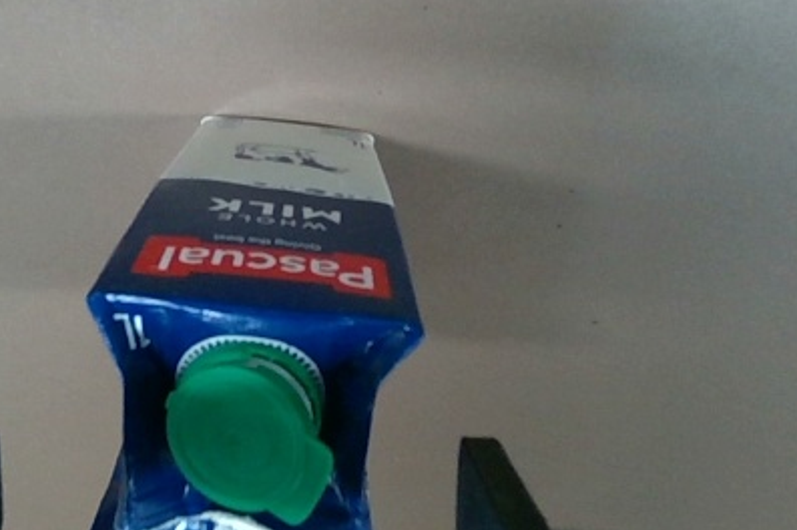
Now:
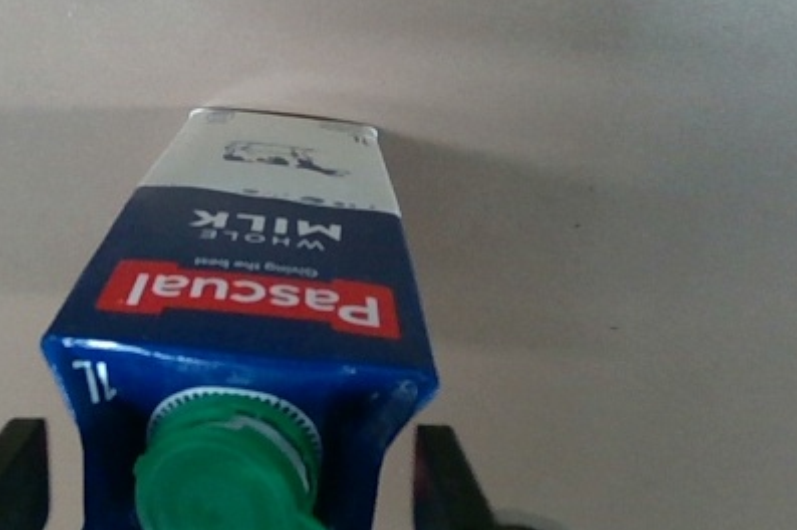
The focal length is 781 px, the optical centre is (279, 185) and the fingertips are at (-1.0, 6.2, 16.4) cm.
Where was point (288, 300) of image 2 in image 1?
[295, 267]
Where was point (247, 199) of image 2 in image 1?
[258, 190]
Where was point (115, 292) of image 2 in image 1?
[147, 259]
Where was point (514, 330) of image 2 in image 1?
[502, 323]
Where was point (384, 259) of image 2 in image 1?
[378, 238]
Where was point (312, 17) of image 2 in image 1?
[314, 33]
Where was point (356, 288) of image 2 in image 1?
[354, 259]
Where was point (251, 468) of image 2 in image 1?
[266, 400]
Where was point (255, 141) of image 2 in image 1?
[263, 143]
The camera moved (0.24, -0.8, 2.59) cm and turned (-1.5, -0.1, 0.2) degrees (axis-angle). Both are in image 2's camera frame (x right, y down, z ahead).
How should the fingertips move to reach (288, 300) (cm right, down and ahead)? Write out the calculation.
Same point in image 1: (295, 267)
Lens distortion: small
With the camera's turn undone = (295, 267) rotated by (1.5, 0.1, -0.2) degrees = (297, 246)
Parallax in y = 246 − 300 = -54 px
Pixels from centre = 246 − 185 = 61 px
Depth = (focal length × move down − pixels from centre × move ahead) / parallax = (781 × (-0.8) − 61 × 2.59) / (-54) = (-624.8 − 157.99) / (-54) = -782.79 / (-54) = 14.5 cm
Right of the camera = (x − centre x) × depth / focal length = (288 − 279) × 14.5 / 781 = 0.2 cm
Down from the camera = (y − centre y) × depth / focal length = (300 − 185) × 14.5 / 781 = 2.1 cm
From the fingertips = (right, down, depth) − fingertips = (0.2, 2.1, 14.5) − (-1.0, 6.2, 16.4) = (1.2, -4.1, -1.9) cm
Between the fingers? no
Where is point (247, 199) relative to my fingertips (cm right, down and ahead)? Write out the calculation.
Same point in image 1: (258, 190)
Lens distortion: small
With the camera's turn undone = (258, 190) rotated by (1.5, 0.1, -0.2) degrees = (259, 170)
Parallax in y = 170 − 199 = -29 px
Pixels from centre = 170 − 185 = -15 px
Depth = (focal length × move down − pixels from centre × move ahead) / parallax = (781 × (-0.8) − (-15) × 2.59) / (-29) = (-624.8 − (-38.85)) / (-29) = -585.95 / (-29) = 20.2 cm
Right of the camera = (x − centre x) × depth / focal length = (247 − 279) × 20.2 / 781 = -0.8 cm
Down from the camera = (y − centre y) × depth / focal length = (199 − 185) × 20.2 / 781 = 0.4 cm
From the fingertips = (right, down, depth) − fingertips = (-0.8, 0.4, 20.2) − (-1.0, 6.2, 16.4) = (0.2, -5.8, 3.8) cm
Between the fingers? no
